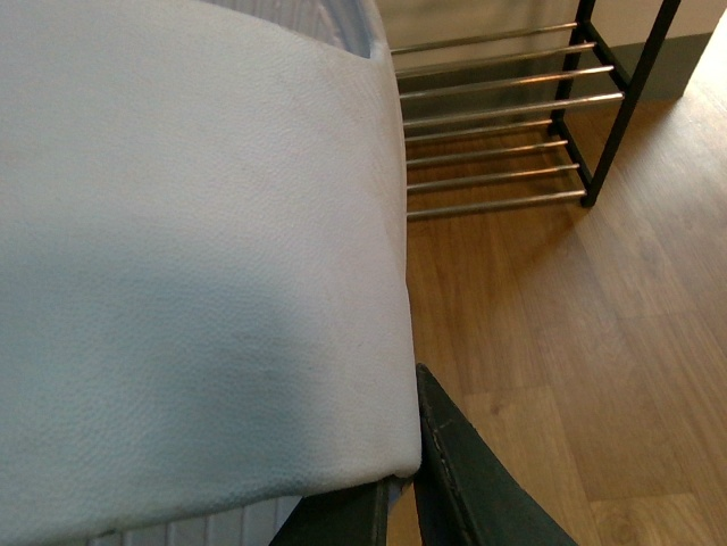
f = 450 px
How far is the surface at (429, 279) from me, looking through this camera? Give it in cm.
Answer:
It's about 63.4 centimetres away.
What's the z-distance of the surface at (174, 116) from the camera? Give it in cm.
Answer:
Depth: 6.5 centimetres.
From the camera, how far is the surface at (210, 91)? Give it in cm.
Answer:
About 6.8 centimetres from the camera.
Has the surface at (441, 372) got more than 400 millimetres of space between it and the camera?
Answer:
Yes.
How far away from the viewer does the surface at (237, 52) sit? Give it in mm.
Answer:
About 71 millimetres from the camera.
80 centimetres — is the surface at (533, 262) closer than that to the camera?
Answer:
Yes.
